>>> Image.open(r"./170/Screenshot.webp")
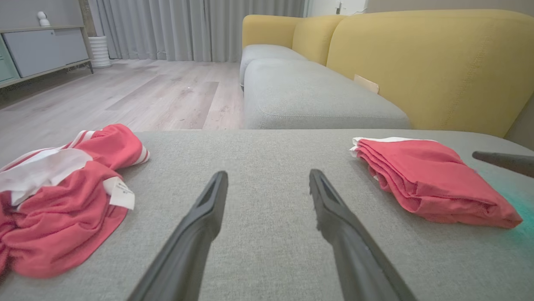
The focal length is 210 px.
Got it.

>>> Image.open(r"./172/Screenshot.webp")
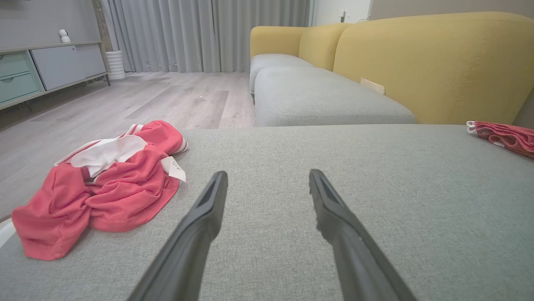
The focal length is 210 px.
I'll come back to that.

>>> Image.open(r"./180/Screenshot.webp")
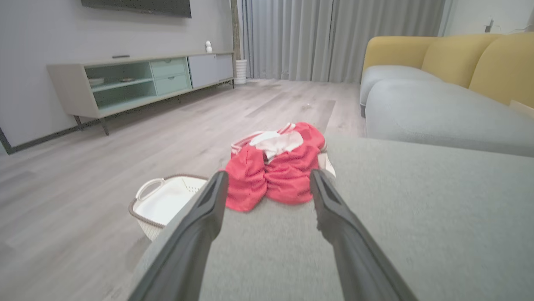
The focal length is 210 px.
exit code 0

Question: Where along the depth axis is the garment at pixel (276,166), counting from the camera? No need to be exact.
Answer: Approximately 34 cm.

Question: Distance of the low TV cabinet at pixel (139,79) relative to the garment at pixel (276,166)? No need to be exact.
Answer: ~191 cm

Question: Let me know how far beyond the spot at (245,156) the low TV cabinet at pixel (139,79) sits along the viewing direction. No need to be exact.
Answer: by 144 cm

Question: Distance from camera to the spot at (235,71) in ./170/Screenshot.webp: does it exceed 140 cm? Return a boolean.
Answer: true

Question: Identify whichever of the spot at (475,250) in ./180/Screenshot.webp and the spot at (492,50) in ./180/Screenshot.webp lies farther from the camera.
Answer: The more distant is the spot at (492,50) in ./180/Screenshot.webp.

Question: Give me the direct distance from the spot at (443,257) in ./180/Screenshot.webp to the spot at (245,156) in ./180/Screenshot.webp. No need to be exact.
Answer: Estimated: 28 cm.

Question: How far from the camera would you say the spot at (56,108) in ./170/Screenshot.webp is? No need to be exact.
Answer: Approximately 149 cm.

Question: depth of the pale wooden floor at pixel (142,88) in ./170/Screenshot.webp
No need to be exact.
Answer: Depth: 202 cm.

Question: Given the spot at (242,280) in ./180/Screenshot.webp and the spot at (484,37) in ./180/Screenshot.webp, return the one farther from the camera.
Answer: The spot at (484,37) in ./180/Screenshot.webp, it's more distant.

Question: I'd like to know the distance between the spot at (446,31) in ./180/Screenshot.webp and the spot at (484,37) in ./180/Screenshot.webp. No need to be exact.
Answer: Best guess: 170 cm.

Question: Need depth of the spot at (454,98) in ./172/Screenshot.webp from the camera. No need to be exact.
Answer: Roughly 69 cm from the viewpoint.

